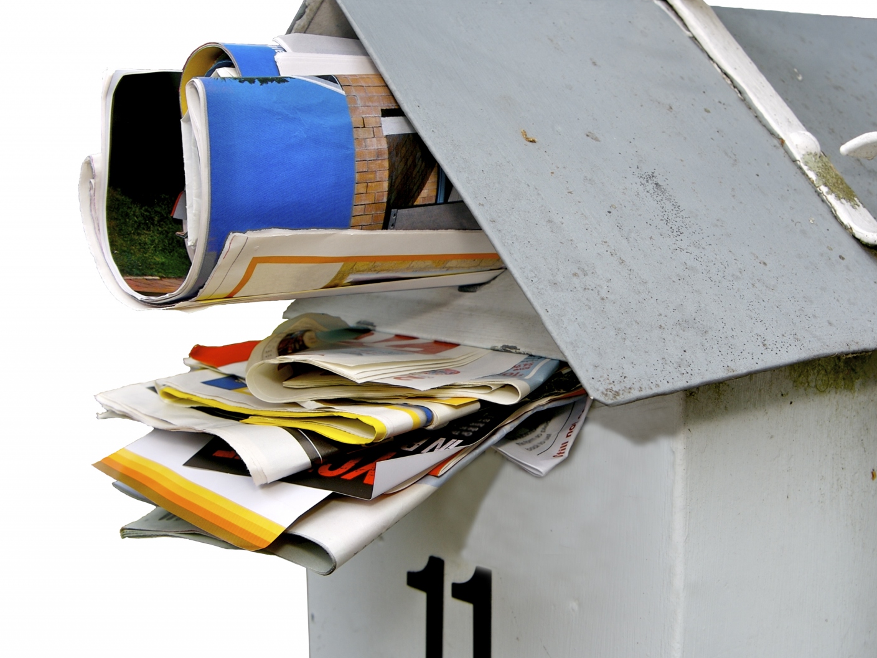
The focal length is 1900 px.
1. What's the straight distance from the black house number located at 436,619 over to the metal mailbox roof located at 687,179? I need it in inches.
10.7 in.
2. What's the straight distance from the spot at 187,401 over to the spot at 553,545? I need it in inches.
7.7 in.
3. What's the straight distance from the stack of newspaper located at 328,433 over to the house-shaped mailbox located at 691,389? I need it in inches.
6.5 in.
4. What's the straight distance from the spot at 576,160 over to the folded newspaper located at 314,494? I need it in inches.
7.5 in.
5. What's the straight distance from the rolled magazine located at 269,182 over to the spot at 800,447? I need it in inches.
11.4 in.
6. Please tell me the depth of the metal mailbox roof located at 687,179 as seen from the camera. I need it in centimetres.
89.5 cm.
